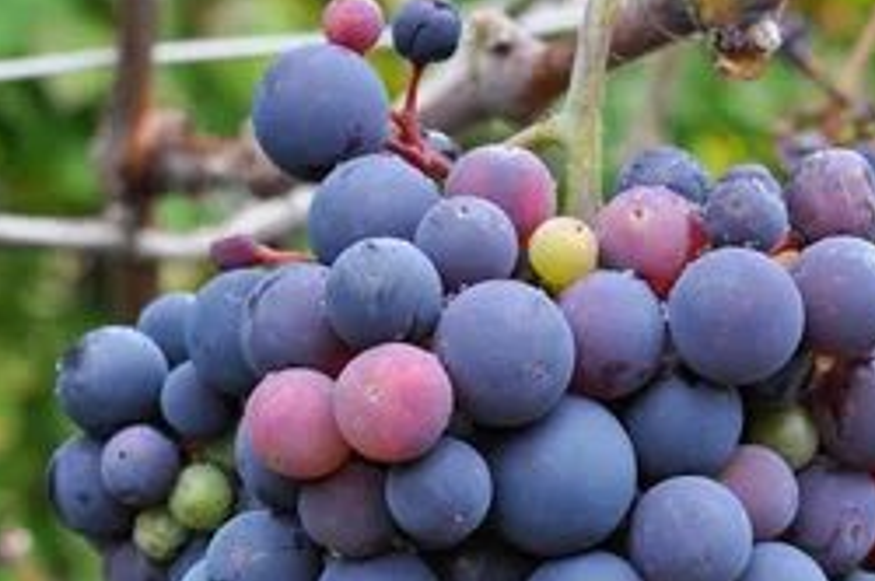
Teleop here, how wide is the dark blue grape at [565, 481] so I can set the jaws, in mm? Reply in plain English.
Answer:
Something like 18 mm.
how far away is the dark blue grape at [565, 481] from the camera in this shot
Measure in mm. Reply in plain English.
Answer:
271 mm.
